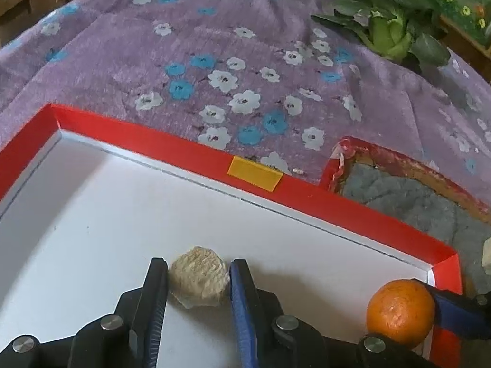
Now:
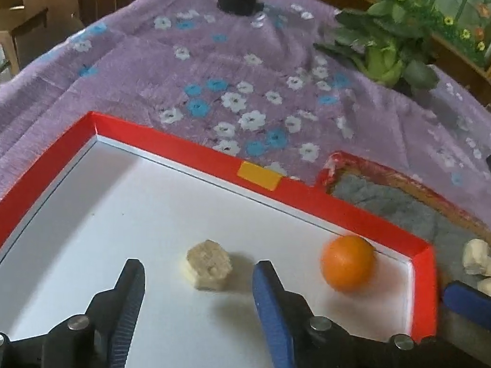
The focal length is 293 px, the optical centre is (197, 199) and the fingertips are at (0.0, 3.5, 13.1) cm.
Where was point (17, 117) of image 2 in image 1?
out of view
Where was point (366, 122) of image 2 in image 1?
[374, 101]
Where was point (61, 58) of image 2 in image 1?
[26, 44]
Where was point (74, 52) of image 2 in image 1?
[41, 37]
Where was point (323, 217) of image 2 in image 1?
[332, 221]
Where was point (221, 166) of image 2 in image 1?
[207, 163]
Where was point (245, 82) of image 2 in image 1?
[236, 58]
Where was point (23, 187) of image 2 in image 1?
out of view
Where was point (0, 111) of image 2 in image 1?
out of view
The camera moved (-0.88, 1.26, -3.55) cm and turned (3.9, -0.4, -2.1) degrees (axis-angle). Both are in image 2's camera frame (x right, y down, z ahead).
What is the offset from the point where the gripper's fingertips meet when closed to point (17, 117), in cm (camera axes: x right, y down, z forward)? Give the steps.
Same point in image 1: out of view, so can't triangulate
Depth by eye ≈ 21.5 cm
Right of the camera ≈ -15.8 cm
Down from the camera ≈ -7.1 cm
Offset = (right, down, depth) - fingertips = (-15.8, -7.1, 21.5) - (0.0, 3.5, 13.1) = (-15.8, -10.6, 8.4) cm
Would closing now pinch that exact spot? no
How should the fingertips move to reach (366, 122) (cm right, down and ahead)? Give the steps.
Same point in image 1: (374, 101)
Lens distortion: too large to triangulate
Depth by eye ≈ 27.3 cm
Right of the camera ≈ 18.5 cm
Down from the camera ≈ -8.4 cm
Offset = (right, down, depth) - fingertips = (18.5, -8.4, 27.3) - (0.0, 3.5, 13.1) = (18.5, -11.9, 14.2) cm
Would closing now pinch that exact spot? no
